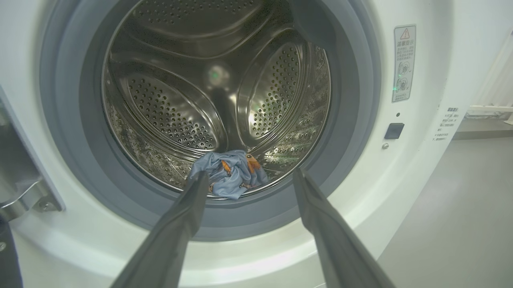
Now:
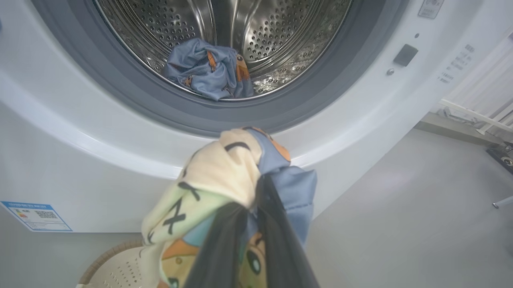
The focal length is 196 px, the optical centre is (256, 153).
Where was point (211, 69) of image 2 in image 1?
[228, 174]
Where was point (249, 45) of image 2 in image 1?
[253, 126]
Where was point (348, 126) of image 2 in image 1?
[364, 196]
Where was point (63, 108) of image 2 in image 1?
[116, 250]
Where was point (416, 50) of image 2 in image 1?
[402, 124]
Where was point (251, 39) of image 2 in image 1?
[254, 120]
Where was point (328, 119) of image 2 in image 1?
[342, 196]
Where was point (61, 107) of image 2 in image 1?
[113, 251]
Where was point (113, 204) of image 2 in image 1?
out of view
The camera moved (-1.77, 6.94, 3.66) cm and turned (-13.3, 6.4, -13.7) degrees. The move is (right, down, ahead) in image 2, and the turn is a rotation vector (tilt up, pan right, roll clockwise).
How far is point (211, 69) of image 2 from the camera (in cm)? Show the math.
Same point in image 1: (228, 174)
Lens distortion: small
Without the rotation = (228, 174) rotated by (13.3, -6.4, 13.7) degrees = (206, 118)
Shift in y = 118 - 69 = 49 px
Pixels from centre = 118 - 153 = -35 px
Depth = (focal length * move down - pixels from centre * move ahead) / shift = (196 * 6.94 - (-35) * 3.66) / 49 = (1360.24 - (-128.1)) / 49 = 1488.34 / 49 = 30.4 cm
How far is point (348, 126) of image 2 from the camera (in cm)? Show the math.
Same point in image 1: (364, 196)
Lens distortion: small
Without the rotation = (364, 196) rotated by (13.3, -6.4, 13.7) degrees = (327, 169)
Shift in y = 169 - 126 = 43 px
Pixels from centre = 169 - 153 = 16 px
Depth = (focal length * move down - pixels from centre * move ahead) / shift = (196 * 6.94 - 16 * 3.66) / 43 = (1360.24 - 58.56) / 43 = 1301.68 / 43 = 30.3 cm
